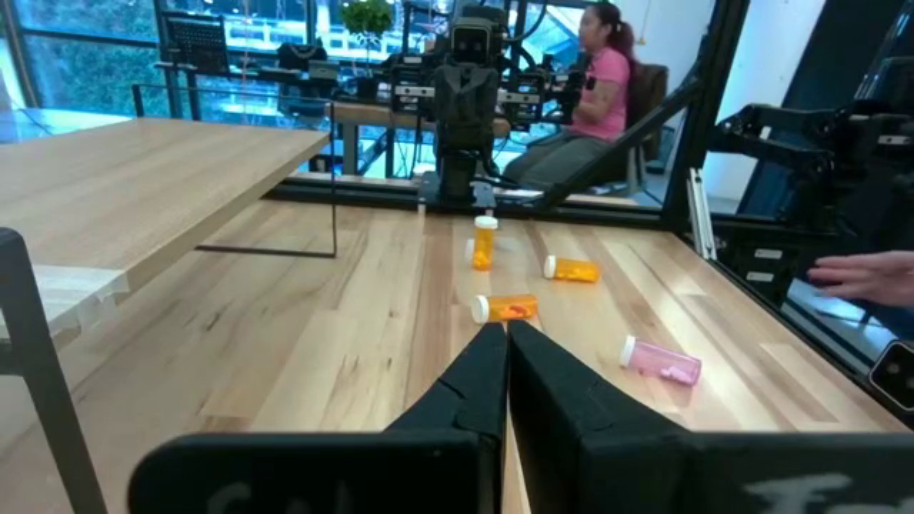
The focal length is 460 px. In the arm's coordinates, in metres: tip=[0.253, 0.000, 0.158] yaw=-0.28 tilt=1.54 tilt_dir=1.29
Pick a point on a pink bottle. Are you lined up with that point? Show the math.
Pink bottle: pixel (646, 357)
Going straight down, the gripper lands: below the image
Gap right in the image ~ 0.166 m
Gap up in the image ~ 0.249 m
Image right, in the arm's axes = (cos(yaw), sin(yaw)) = (cos(-0.28), sin(-0.28)) = (0.961, -0.276)
Image up, in the arm's axes = (-sin(yaw), cos(yaw)) = (0.276, 0.961)
Move = gap right * image right + gap up * image up = 0.166 * (0.961, -0.276) + 0.249 * (0.276, 0.961) = (0.228, 0.193) m
New position = tip + move = (0.253, 0.000) + (0.228, 0.193) = (0.481, 0.193) m
Distance to move = sqrt(0.228**2 + 0.193**2) = 0.299 m
Lined up (within 0.02 m)? 0.299 >= 0.02, so no
